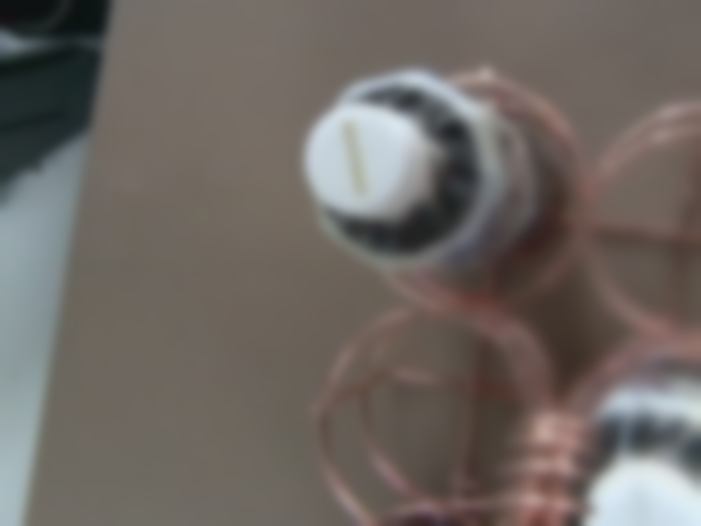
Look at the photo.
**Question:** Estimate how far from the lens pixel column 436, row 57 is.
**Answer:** 45.0 centimetres

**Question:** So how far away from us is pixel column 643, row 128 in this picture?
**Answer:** 41.7 centimetres

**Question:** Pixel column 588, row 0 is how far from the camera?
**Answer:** 42.9 centimetres

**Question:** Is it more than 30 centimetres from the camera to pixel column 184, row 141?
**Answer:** yes

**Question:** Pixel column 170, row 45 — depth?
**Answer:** 48.8 centimetres

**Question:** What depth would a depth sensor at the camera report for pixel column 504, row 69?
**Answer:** 44.0 centimetres

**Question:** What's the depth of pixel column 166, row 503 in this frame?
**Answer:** 48.9 centimetres

